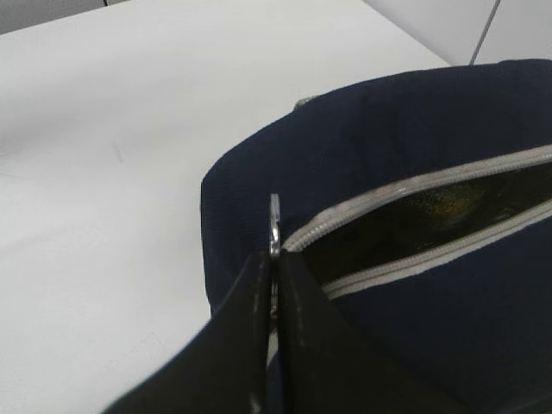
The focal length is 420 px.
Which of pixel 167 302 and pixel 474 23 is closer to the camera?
pixel 167 302

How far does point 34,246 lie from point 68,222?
36mm

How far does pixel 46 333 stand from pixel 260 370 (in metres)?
0.355

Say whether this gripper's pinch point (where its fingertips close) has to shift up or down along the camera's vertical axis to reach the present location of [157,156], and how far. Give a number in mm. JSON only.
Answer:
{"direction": "up", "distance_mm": 65}

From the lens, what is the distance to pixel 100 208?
43.2 centimetres

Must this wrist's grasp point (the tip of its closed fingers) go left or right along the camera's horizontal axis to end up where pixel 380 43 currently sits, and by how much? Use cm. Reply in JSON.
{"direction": "right", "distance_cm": 14.8}

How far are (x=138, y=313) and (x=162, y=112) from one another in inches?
10.12

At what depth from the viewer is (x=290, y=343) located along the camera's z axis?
0.247 ft

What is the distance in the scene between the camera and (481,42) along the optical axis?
52.7cm

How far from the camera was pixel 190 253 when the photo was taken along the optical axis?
399mm

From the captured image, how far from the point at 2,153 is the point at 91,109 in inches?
4.33

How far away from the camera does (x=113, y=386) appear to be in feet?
1.072

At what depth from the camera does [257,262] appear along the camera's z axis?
0.352 ft

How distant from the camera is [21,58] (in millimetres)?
595

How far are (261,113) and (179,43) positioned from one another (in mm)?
193

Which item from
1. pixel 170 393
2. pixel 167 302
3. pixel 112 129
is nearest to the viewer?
pixel 170 393

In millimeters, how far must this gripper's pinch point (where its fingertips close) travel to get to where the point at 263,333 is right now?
42

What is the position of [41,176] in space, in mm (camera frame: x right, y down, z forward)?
(-255, -16, 460)

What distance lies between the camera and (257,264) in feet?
0.348

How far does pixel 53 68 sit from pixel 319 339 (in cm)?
62.3

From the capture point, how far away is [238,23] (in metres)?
0.645

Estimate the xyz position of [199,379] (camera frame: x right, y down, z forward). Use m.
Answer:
(-0.012, 0.028, 0.064)

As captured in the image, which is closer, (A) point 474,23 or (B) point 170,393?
(B) point 170,393

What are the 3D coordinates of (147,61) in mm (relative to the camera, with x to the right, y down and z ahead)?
(-181, -179, 588)

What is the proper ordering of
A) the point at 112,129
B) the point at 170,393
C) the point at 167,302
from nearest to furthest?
1. the point at 170,393
2. the point at 167,302
3. the point at 112,129

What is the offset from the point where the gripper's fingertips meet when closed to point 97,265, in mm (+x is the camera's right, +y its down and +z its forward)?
(-166, 43, 271)

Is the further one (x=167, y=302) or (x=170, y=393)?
(x=167, y=302)
